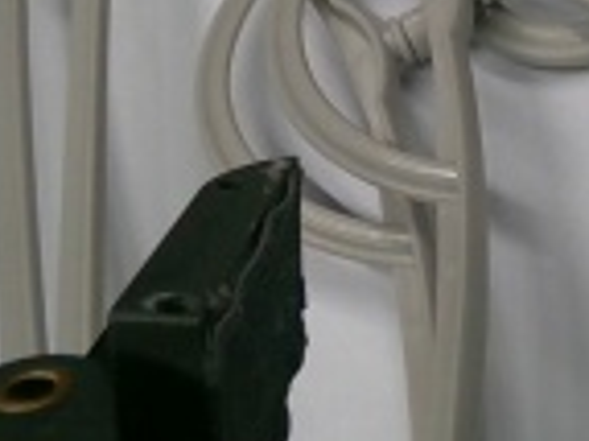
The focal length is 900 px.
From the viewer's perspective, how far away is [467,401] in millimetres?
171

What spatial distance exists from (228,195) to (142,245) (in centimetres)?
15.8

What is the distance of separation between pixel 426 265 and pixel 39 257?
119 mm

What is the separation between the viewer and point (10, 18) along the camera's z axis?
1.033 feet

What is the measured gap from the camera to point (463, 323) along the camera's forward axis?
17.4 cm

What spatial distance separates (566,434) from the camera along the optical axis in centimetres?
17.0

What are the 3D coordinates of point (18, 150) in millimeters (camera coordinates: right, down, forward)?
(-80, -21, 280)

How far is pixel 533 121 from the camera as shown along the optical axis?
0.675 feet

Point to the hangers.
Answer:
(426, 76)

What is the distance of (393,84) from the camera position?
0.719 feet

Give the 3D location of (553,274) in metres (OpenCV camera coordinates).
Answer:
(0.055, 0.011, 0.186)

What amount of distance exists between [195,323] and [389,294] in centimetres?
13.5

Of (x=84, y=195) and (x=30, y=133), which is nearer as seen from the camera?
(x=84, y=195)

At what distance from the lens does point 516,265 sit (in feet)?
0.628

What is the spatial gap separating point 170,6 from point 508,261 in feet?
0.501

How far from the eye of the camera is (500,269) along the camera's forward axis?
0.633ft
